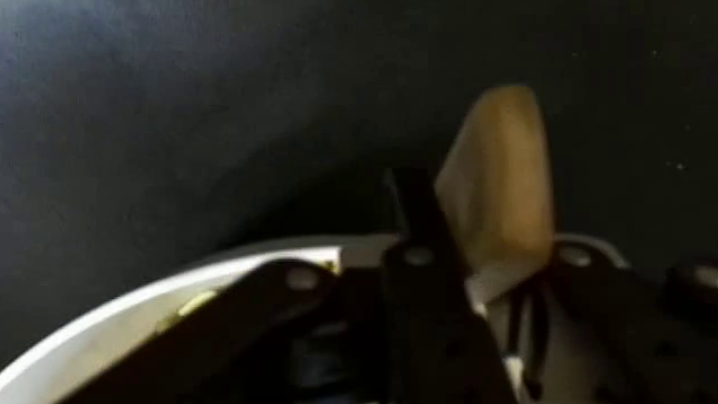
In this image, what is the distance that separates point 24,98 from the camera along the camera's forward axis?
1.212 ft

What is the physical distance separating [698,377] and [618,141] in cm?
32.1

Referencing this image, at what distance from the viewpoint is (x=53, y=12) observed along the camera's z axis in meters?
0.36

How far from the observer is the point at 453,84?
38.6cm

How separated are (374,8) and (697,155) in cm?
17.2

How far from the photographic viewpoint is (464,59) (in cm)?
38.3

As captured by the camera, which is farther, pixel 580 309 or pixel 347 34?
pixel 347 34

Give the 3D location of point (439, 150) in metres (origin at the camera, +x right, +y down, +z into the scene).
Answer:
(0.038, -0.025, 0.395)

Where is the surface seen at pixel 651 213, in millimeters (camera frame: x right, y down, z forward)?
(142, 5, 415)

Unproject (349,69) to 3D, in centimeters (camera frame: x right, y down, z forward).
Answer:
(-0.5, -6.1, 37.9)

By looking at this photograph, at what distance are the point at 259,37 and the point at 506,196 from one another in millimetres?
264

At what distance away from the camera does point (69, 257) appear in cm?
39.4

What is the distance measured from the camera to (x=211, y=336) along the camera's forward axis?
0.11 meters

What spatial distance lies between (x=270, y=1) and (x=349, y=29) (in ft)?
0.12

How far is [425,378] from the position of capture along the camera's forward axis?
95mm

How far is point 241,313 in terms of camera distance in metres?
0.11

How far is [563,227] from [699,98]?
3.43 inches

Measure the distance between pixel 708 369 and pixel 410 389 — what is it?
0.113ft

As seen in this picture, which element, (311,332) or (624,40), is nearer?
(311,332)

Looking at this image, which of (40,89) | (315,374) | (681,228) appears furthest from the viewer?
(681,228)

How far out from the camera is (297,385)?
0.402ft

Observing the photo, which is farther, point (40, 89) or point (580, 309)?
point (40, 89)

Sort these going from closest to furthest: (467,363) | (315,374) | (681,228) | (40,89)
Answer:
(467,363), (315,374), (40,89), (681,228)
